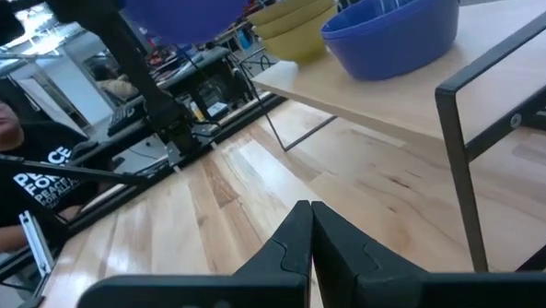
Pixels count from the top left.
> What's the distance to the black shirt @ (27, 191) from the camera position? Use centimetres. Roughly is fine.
approx. 67 cm
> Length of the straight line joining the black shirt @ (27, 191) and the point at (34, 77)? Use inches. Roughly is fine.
approx. 152 in
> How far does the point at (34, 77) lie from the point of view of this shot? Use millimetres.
approx. 3618 mm
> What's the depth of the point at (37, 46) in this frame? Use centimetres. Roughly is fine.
approx. 355 cm
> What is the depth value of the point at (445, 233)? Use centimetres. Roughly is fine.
approx. 27 cm
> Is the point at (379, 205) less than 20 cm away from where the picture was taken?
no
